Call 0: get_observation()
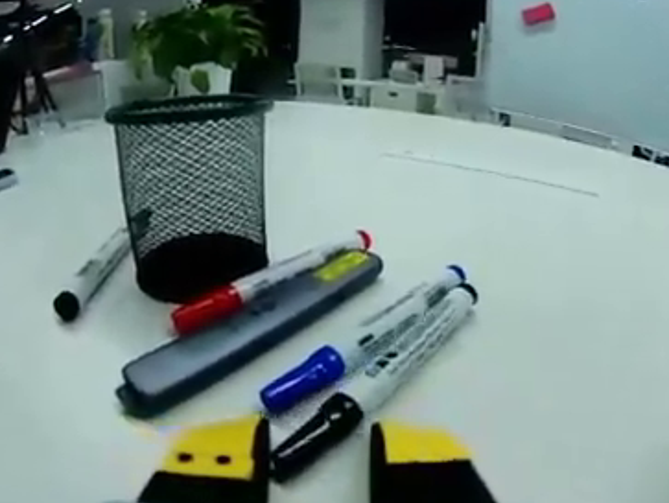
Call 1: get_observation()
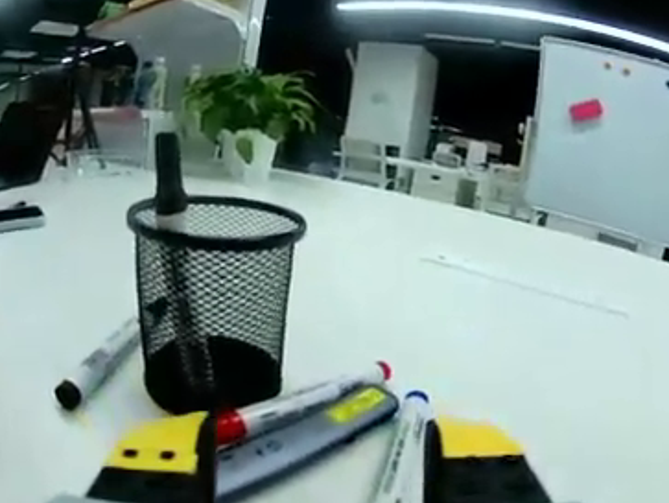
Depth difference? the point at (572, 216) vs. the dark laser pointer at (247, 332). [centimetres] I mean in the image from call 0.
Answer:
Approx. 18.9 cm.
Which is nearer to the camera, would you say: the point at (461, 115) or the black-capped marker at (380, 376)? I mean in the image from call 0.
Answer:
The black-capped marker at (380, 376).
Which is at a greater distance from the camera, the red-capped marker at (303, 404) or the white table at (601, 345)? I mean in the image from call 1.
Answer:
The white table.
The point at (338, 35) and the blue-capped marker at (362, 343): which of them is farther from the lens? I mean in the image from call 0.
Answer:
The point at (338, 35).
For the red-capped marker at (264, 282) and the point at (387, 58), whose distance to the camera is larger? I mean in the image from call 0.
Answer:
The point at (387, 58).
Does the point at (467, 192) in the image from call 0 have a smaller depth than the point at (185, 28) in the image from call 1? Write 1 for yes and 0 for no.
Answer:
1
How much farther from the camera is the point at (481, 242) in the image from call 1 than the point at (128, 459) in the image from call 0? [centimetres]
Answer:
55.9 cm.
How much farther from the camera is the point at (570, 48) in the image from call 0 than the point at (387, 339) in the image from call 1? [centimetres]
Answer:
64.5 cm.
